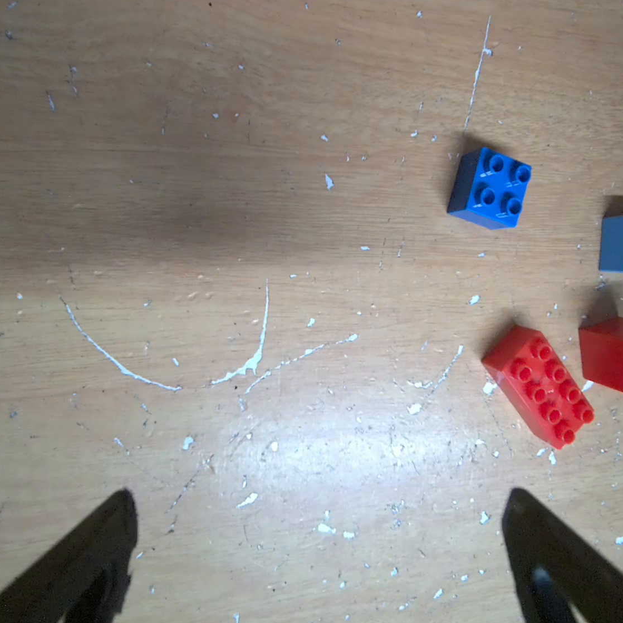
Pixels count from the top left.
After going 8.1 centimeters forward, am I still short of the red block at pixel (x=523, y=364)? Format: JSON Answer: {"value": true}
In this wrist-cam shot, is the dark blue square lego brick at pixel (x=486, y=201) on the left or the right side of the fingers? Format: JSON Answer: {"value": "right"}
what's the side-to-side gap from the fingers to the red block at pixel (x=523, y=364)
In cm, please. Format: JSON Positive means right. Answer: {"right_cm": 12.4}
